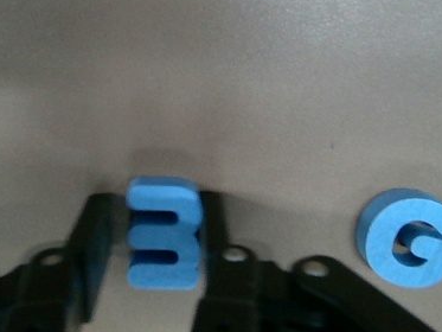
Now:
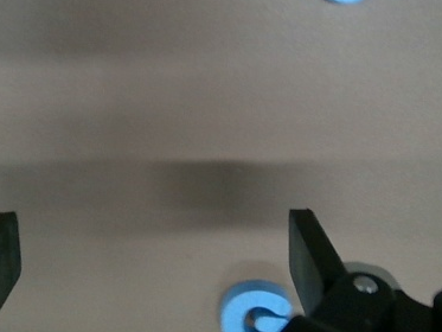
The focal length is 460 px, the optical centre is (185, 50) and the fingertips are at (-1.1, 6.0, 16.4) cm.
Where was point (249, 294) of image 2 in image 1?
[407, 203]
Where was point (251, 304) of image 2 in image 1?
[411, 216]
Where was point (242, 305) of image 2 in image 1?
[397, 217]
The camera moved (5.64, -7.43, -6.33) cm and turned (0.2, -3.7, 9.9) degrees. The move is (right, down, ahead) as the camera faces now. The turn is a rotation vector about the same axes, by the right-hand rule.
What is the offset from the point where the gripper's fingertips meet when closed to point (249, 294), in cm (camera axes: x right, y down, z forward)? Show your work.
In image 1: (407, 203)
Lens distortion: small
Corrected for the turn = (407, 203) rotated by (-0.2, 3.7, -9.9) degrees = (469, 166)
Disparity in x = 469 − 249 = 220 px
Pixels from centre = 469 − 185 = 284 px
Depth = (focal length × move right − pixels from centre × move ahead) / disparity = (460 × 5.64 − 284 × (-6.33)) / 220 = (2594.4 − (-1797.72)) / 220 = 4392.12 / 220 = 20.0 cm
Right of the camera = (x − centre x) × depth / focal length = (249 − 185) × 20.0 / 460 = 2.8 cm
Down from the camera = (y − centre y) × depth / focal length = (294 − 50) × 20.0 / 460 = 10.6 cm
From the fingertips = (right, down, depth) − fingertips = (2.8, 10.6, 20.0) − (-1.1, 6.0, 16.4) = (3.9, 4.6, 3.6) cm
Between the fingers? no
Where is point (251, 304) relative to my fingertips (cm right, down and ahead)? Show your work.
In image 1: (411, 216)
Lens distortion: small
Corrected for the turn = (411, 216) rotated by (-0.2, 3.7, -9.9) degrees = (476, 178)
Disparity in x = 476 − 251 = 225 px
Pixels from centre = 476 − 185 = 291 px
Depth = (focal length × move right − pixels from centre × move ahead) / disparity = (460 × 5.64 − 291 × (-6.33)) / 225 = (2594.4 − (-1842.03)) / 225 = 4436.43 / 225 = 19.7 cm
Right of the camera = (x − centre x) × depth / focal length = (251 − 185) × 19.7 / 460 = 2.8 cm
Down from the camera = (y − centre y) × depth / focal length = (304 − 50) × 19.7 / 460 = 10.9 cm
From the fingertips = (right, down, depth) − fingertips = (2.8, 10.9, 19.7) − (-1.1, 6.0, 16.4) = (3.9, 4.9, 3.3) cm
Between the fingers? no
